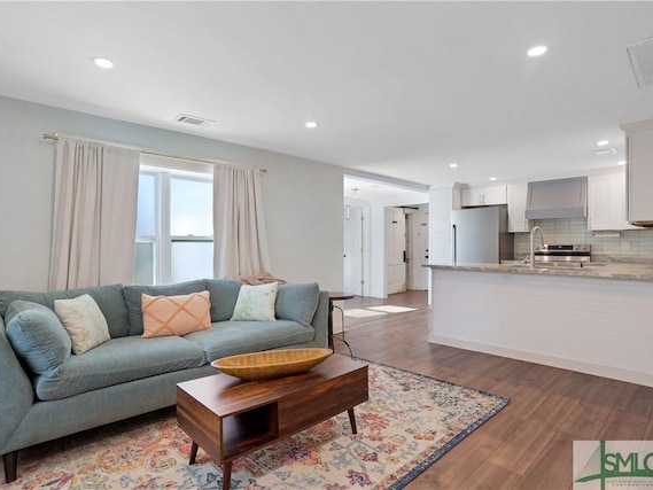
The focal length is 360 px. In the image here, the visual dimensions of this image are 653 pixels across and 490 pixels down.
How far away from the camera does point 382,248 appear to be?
8.26 metres

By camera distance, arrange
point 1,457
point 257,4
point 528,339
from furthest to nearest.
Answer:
point 528,339, point 1,457, point 257,4

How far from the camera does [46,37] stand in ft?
6.47

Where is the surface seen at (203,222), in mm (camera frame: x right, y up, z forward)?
(-1358, 254, 3997)

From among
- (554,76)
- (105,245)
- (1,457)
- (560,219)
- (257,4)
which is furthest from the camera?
(560,219)

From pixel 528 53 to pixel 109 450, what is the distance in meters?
3.41

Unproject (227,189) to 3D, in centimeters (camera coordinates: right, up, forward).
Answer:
(-107, 60, 391)

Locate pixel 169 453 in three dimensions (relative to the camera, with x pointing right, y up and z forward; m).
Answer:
(-0.91, -1.21, 2.09)

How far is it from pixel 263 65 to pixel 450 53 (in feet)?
3.76

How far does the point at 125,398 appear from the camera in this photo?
2228mm

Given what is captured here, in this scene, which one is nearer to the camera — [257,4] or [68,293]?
[257,4]

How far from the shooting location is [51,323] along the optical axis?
81.8 inches

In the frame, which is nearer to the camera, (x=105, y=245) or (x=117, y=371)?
(x=117, y=371)

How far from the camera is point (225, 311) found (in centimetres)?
346

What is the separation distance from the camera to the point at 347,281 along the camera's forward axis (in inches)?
347

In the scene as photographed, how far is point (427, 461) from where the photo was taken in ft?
6.53

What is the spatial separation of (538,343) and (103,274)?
419 centimetres

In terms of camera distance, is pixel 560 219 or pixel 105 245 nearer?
pixel 105 245

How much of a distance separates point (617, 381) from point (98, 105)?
498cm

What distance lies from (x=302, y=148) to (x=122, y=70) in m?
2.19

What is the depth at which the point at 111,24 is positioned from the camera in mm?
1860

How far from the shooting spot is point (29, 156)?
9.21ft

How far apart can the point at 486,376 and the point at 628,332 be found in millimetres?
1307
